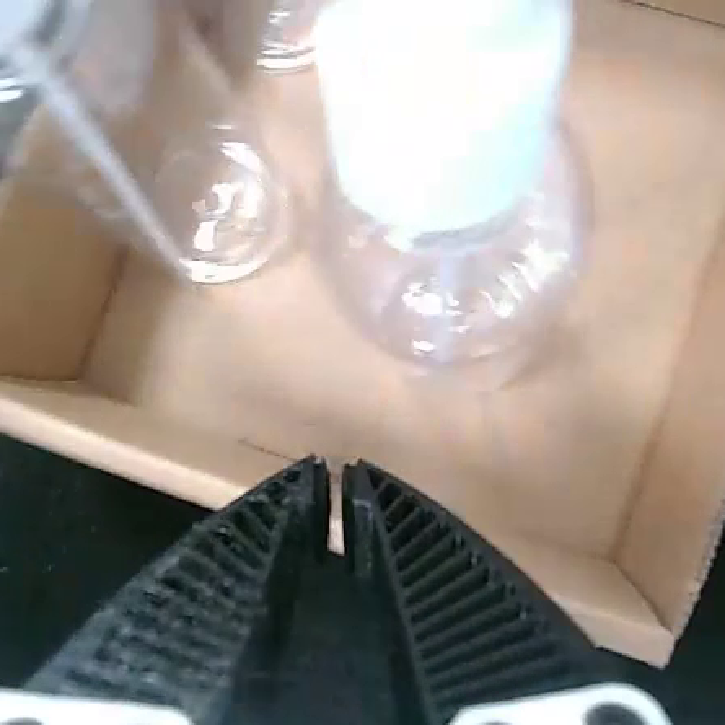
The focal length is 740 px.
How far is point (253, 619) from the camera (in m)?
0.093
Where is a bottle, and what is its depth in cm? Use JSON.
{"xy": [470, 305], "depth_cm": 18.7}
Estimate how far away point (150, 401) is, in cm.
19.9
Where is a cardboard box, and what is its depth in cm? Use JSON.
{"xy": [711, 109], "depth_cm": 18.6}
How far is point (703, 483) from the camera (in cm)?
14.6
